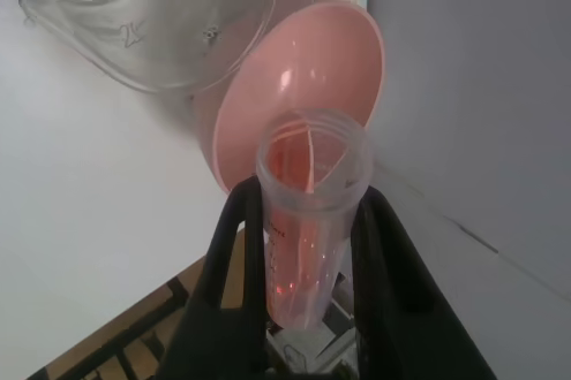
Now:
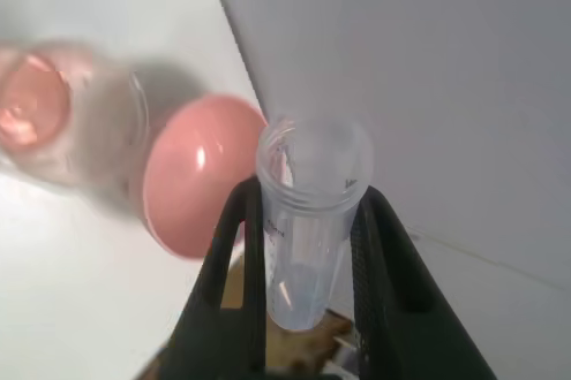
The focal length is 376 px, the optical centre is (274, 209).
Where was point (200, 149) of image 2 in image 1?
[289, 67]
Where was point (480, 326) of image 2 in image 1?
[513, 351]
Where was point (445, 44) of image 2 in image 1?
out of view
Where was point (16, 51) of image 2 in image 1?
out of view
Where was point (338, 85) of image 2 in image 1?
[489, 37]
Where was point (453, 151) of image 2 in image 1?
out of view
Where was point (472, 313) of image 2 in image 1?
[510, 337]
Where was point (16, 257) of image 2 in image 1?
[39, 143]
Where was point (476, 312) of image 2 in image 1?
[517, 338]
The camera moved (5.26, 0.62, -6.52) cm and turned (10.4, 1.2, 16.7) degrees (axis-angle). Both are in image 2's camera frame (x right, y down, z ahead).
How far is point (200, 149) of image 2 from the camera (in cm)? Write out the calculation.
Match in image 1: (289, 67)
Lens distortion: small
With the camera's turn undone = (289, 67) rotated by (-10.4, -1.2, -16.7) degrees = (251, 142)
Parallax in x = 251 - 200 = 51 px
Pixels from centre = 251 - 274 = -23 px
Depth = (focal length * move right - pixels from centre * move ahead) / parallax = (376 * 5.26 - (-23) * (-6.52)) / 51 = (1977.76 - 149.96) / 51 = 1827.8 / 51 = 35.8 cm
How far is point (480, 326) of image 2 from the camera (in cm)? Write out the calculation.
Match in image 1: (513, 351)
Lens distortion: small
With the camera's turn undone = (513, 351) rotated by (-10.4, -1.2, -16.7) degrees = (561, 350)
Parallax in x = 561 - 480 = 81 px
Pixels from centre = 561 - 274 = 287 px
Depth = (focal length * move right - pixels from centre * move ahead) / parallax = (376 * 5.26 - 287 * (-6.52)) / 81 = (1977.76 - (-1871.24)) / 81 = 3849 / 81 = 47.5 cm
